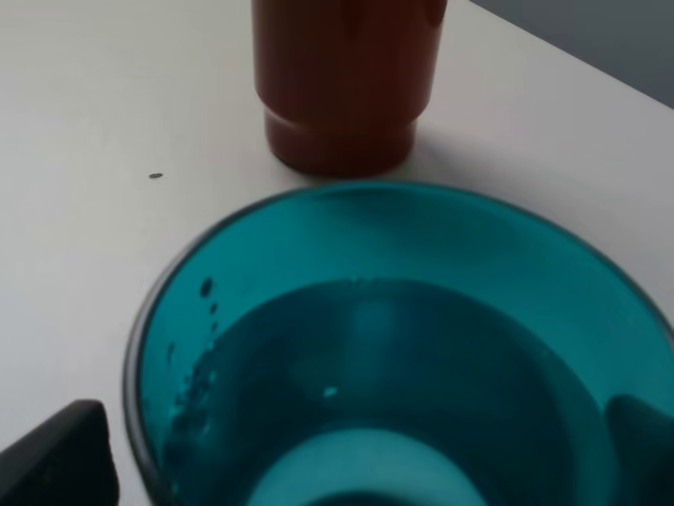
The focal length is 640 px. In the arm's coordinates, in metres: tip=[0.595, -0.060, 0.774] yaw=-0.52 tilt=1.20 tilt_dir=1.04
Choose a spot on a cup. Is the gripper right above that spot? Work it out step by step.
Cup: at (344, 67)
Spot straight below the gripper: below the image
Offset right in the image ≈ 0.004 m
Offset up in the image ≈ 0.157 m
Image right, in the arm's axes = (cos(yaw), sin(yaw)) = (cos(-0.52), sin(-0.52)) = (0.868, -0.497)
Image up, in the arm's axes = (-sin(yaw), cos(yaw)) = (0.497, 0.868)
Move = offset right × image right + offset up × image up = 0.004 × (0.868, -0.497) + 0.157 × (0.497, 0.868) = (0.082, 0.134) m
Goal = tip + move = (0.595, -0.060) + (0.082, 0.134) = (0.677, 0.074) m
Distance to move = √(0.082² + 0.134²) = 0.157 m
Lined up (within 0.02 m)? 0.157 ≥ 0.02, so no
